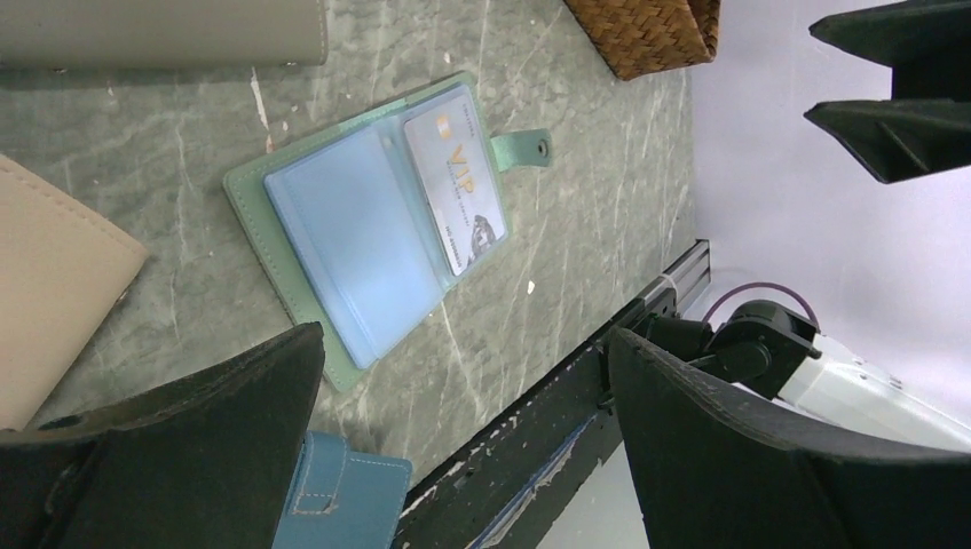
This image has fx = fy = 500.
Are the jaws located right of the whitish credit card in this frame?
Yes
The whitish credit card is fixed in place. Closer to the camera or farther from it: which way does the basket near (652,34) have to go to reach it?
closer
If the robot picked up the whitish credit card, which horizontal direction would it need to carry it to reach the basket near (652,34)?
right
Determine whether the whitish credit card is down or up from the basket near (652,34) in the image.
down
